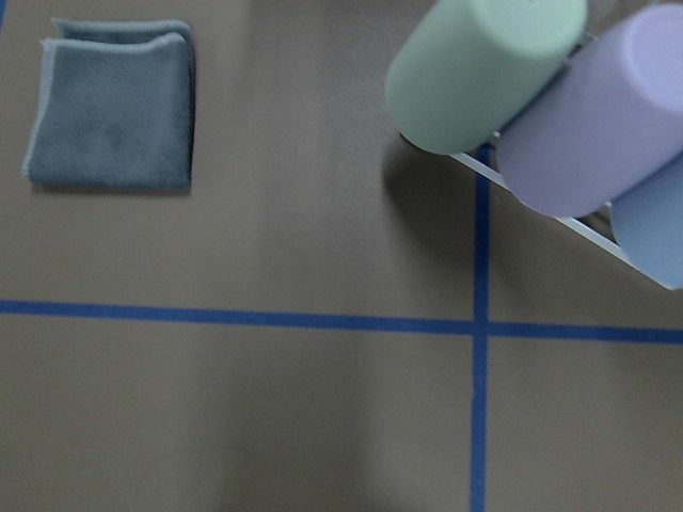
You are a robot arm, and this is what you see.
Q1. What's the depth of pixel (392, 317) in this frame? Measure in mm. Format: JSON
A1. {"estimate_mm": 342}

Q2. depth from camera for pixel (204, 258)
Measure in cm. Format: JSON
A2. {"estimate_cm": 35.5}

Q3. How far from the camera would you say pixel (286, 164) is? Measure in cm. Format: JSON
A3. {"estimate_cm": 36.0}

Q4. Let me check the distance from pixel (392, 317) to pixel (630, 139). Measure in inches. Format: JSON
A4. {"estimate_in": 7.2}

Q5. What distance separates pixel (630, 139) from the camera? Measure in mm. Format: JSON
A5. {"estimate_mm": 216}

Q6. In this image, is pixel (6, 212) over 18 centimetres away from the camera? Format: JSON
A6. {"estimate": true}

